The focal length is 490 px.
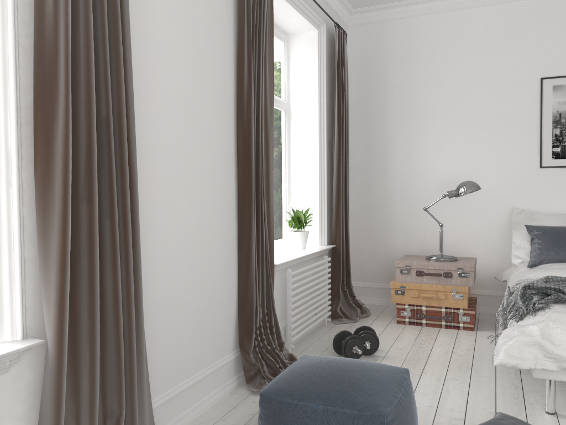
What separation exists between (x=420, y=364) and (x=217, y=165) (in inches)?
74.4

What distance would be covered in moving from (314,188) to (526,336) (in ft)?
7.76

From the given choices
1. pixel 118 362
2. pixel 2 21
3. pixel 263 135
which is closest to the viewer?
pixel 2 21

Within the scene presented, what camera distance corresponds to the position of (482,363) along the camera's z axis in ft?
10.8

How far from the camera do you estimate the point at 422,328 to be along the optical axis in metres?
4.15

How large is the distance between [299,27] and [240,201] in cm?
211

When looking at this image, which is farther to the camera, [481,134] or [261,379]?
[481,134]

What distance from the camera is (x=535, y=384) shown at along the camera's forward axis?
115 inches

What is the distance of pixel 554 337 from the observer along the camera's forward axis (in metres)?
2.42

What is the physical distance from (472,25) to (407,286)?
254cm

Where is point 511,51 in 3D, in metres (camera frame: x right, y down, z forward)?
(2.10, -1.48, 4.51)

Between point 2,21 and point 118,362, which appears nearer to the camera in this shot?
point 2,21

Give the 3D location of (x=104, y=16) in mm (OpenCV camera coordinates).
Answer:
(-636, -695, 1744)

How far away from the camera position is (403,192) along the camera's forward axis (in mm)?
4946

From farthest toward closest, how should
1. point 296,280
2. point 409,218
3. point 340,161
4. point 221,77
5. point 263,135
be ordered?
point 409,218, point 340,161, point 296,280, point 263,135, point 221,77

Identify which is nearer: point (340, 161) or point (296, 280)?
point (296, 280)

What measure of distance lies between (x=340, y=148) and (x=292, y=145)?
0.44 meters

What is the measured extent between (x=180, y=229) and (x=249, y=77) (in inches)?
42.0

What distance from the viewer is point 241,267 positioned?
2.95 metres

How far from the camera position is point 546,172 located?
443 cm

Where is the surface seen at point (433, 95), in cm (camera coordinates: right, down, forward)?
(147, -114, 480)

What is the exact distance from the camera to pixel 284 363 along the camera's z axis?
303 cm

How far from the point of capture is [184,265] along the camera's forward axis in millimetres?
2462
